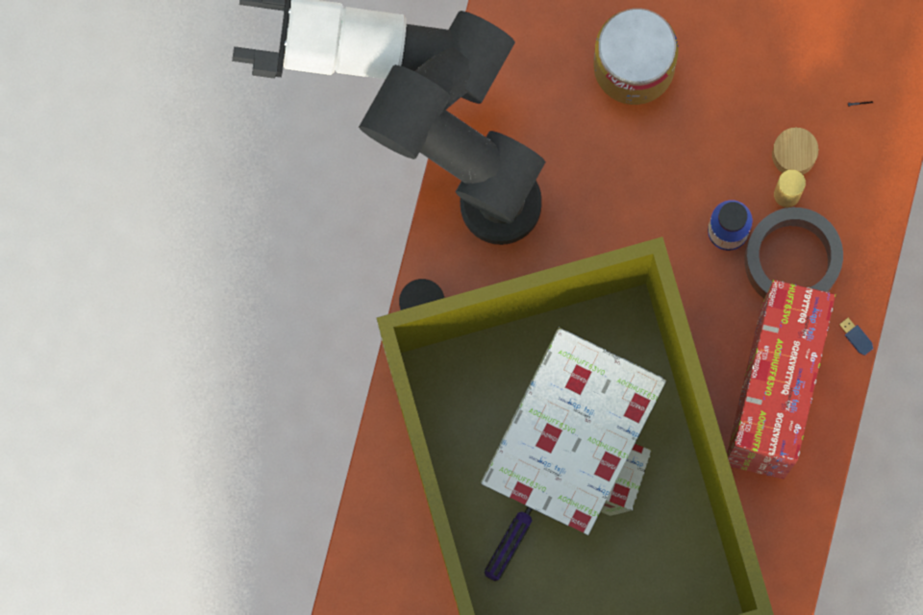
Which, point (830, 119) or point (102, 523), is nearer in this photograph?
point (830, 119)

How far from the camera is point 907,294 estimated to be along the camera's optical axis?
16.110ft

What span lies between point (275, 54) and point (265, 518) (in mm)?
965

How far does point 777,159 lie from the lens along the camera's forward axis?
13.974ft

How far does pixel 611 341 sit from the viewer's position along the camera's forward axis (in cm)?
426.4

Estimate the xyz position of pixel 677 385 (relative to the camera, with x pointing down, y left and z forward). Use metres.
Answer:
(0.082, -0.227, 4.237)

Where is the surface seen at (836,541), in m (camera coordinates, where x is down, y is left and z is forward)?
(0.283, -0.454, 4.871)

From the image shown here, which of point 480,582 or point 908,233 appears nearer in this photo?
point 480,582

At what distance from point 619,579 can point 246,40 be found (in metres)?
1.049

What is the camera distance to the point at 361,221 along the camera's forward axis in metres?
4.931

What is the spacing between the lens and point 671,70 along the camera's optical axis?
4215 millimetres

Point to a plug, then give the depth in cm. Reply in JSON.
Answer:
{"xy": [857, 337], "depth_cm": 425.6}

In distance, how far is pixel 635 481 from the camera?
4.171 meters

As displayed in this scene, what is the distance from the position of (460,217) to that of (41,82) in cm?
86.5

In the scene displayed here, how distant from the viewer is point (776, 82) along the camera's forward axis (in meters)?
4.303

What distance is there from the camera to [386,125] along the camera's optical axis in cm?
400.6

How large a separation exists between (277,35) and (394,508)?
3.005ft
